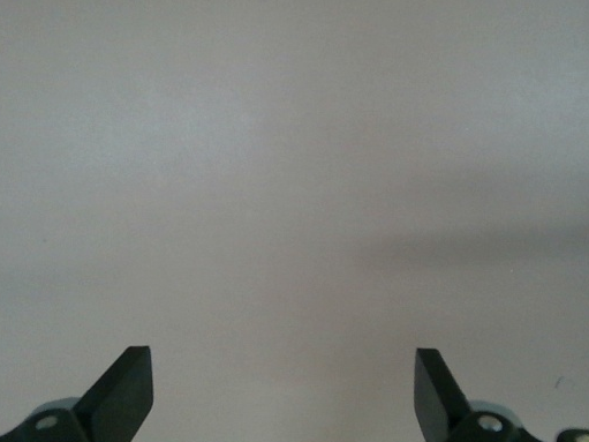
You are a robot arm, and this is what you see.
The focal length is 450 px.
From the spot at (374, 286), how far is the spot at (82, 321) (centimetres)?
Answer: Around 41.4 cm.
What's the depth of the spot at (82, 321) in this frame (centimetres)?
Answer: The depth is 64.7 cm.
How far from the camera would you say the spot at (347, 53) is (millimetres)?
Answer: It's roughly 570 mm from the lens.
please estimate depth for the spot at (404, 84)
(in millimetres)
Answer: Looks like 572 mm.
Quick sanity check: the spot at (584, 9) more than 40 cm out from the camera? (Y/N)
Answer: Y
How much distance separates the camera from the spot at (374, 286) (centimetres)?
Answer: 61.5 cm or so.
